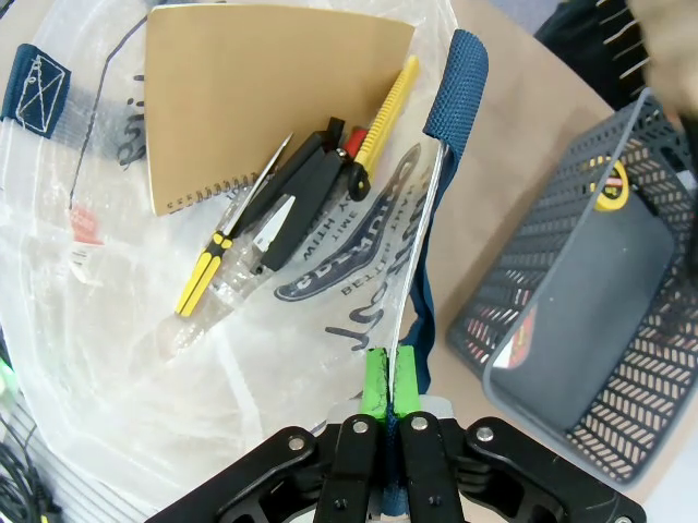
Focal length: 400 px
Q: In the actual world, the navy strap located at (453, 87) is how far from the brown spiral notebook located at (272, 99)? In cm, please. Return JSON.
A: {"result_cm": 18}
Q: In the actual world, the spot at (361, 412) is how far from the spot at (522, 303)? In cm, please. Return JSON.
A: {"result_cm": 21}
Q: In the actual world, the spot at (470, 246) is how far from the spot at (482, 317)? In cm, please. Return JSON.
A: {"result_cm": 9}
